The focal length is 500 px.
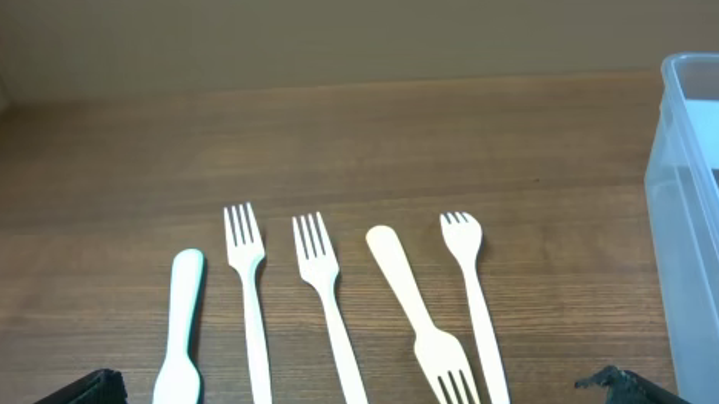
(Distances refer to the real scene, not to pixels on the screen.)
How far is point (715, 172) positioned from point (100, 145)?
583 mm

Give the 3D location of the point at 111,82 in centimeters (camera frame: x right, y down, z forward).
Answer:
(-31.5, -15.2, 64.1)

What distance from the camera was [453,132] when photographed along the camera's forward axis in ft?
1.616

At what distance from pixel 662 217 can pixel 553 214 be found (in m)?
0.077

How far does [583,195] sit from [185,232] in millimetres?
319

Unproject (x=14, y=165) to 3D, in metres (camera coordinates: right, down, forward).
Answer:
(-0.358, -0.038, 0.521)

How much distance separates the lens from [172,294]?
1.115ft

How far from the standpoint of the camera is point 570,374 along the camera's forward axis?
267mm

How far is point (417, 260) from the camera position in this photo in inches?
13.84

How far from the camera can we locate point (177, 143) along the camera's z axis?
52.6 centimetres

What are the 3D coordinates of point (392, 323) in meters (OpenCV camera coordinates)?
(0.020, 0.075, 0.307)

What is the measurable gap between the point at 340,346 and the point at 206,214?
18.7 cm

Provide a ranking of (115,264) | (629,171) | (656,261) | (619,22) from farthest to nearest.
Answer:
(619,22) > (629,171) > (115,264) > (656,261)

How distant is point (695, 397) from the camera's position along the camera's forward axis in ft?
0.761

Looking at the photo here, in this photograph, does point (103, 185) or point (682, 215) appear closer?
point (682, 215)

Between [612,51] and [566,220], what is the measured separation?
0.302m

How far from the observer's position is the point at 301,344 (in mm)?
300

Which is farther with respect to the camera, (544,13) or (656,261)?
(544,13)

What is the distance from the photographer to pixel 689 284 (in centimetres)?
25.1

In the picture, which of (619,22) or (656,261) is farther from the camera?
(619,22)

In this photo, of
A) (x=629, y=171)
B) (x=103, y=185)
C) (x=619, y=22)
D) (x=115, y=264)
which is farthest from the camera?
(x=619, y=22)

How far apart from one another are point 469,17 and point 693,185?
0.374 metres

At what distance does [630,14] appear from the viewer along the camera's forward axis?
21.34 inches
